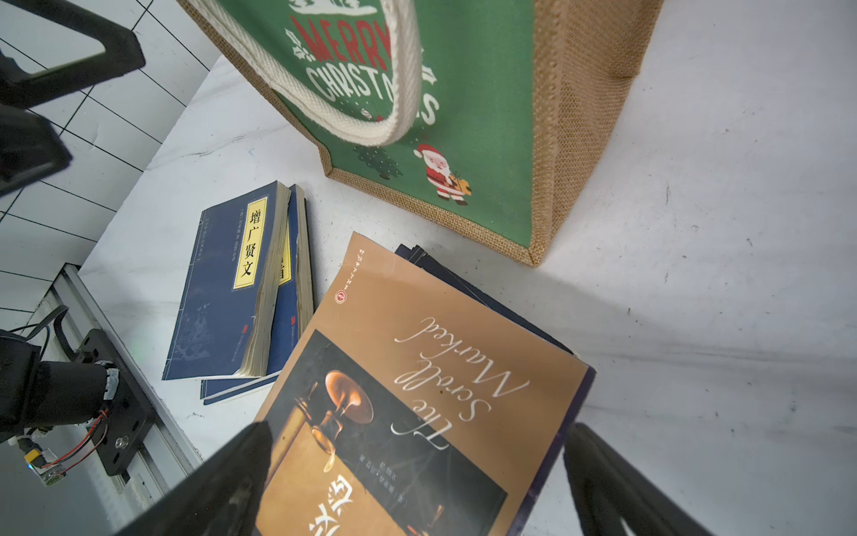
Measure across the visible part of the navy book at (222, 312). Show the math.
Physical size ≈ 18.3 cm
Edges: (214, 377), (238, 197)
Size in the image = √((238 − 214)² + (377 − 197)²) = 182 px
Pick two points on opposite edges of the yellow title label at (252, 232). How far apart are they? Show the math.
Physical size ≈ 9.0 cm
Edges: (244, 287), (258, 199)
Size in the image = √((258 − 244)² + (287 − 199)²) = 89 px
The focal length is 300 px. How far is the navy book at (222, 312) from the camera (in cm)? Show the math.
Depth = focal length × physical size / size in the image = 300 × 18.3 / 182 = 30.2 cm
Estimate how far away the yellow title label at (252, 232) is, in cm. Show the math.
Depth = focal length × physical size / size in the image = 300 × 9.0 / 89 = 30.3 cm
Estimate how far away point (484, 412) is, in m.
0.144
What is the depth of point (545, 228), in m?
0.202
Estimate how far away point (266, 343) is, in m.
0.275
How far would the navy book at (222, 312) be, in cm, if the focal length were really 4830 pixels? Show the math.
Depth = focal length × physical size / size in the image = 4830 × 18.3 / 182 = 485.7 cm
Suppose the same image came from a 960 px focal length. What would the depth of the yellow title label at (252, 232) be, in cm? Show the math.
Depth = focal length × physical size / size in the image = 960 × 9.0 / 89 = 97.1 cm
